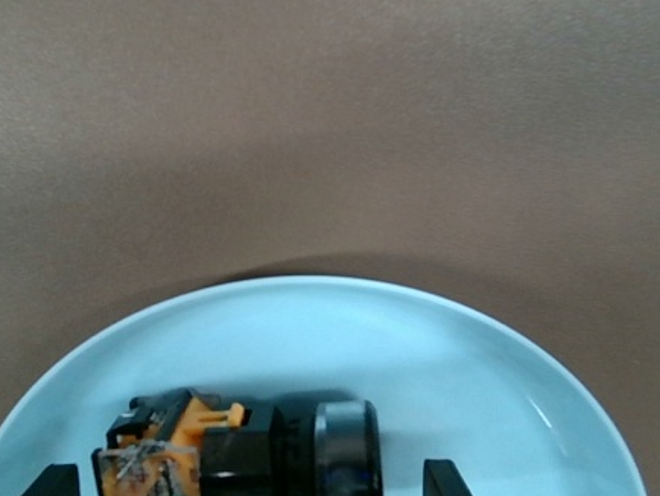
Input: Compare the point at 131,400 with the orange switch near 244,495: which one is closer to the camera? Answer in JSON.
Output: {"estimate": "orange switch near 244,495"}
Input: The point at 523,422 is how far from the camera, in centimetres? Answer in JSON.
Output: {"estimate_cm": 16.3}
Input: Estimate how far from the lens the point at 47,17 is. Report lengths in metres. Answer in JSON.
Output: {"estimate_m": 0.136}
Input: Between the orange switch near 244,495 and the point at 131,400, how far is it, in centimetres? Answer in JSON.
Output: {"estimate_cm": 4.4}
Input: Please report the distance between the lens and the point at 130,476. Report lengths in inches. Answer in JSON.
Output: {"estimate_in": 5.3}
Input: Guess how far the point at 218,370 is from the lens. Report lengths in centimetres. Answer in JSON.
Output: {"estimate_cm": 15.6}
